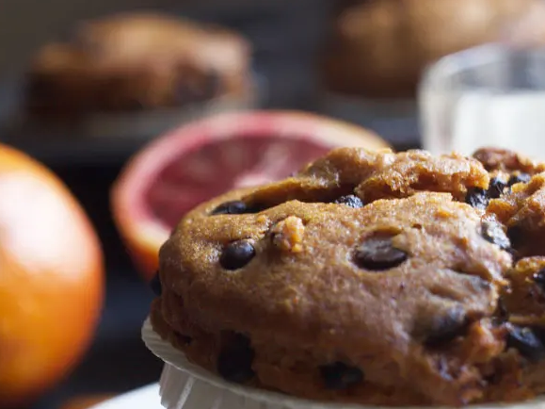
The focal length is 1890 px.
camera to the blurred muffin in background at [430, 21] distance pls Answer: 59.5 cm
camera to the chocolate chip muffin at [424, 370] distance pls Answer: 26.3 cm
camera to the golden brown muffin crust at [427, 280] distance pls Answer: 27.0 cm
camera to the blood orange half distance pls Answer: 45.7 cm
